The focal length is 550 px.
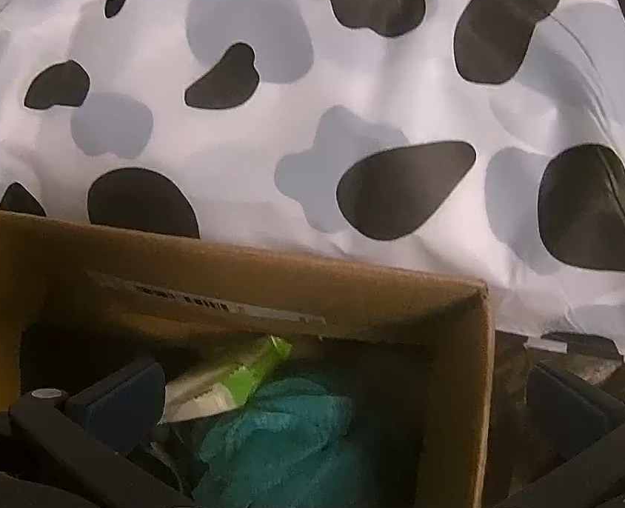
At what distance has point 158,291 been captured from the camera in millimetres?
273

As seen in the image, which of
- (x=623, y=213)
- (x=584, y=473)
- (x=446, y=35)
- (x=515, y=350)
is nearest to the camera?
(x=584, y=473)

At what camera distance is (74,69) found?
28.3 centimetres

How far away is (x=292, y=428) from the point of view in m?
0.265

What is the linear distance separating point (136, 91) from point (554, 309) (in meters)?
0.245

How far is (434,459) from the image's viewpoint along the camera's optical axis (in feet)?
0.747

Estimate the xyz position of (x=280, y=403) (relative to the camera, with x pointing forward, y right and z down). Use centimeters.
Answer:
(27.4, -1.7, 7.6)

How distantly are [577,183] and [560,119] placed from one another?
0.104 ft

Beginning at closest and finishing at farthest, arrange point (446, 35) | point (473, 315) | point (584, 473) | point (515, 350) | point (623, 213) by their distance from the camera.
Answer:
point (584, 473) < point (473, 315) < point (623, 213) < point (446, 35) < point (515, 350)

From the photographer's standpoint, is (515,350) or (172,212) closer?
(172,212)

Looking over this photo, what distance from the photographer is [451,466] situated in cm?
20.0

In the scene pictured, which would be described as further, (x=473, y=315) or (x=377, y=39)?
(x=377, y=39)

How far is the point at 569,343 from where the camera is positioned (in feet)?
0.929

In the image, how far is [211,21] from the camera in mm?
278

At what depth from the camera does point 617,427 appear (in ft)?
0.248

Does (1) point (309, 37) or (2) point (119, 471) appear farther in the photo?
(1) point (309, 37)

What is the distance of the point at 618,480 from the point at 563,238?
204mm

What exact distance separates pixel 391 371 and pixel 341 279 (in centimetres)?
8.4

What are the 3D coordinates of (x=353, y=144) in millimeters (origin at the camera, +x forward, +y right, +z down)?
(258, 19, -52)

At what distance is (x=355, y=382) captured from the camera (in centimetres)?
27.9

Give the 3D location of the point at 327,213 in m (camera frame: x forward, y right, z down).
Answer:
(0.267, 0.007, -0.019)

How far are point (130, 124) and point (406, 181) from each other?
14.6 cm

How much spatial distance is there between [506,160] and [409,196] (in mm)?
50
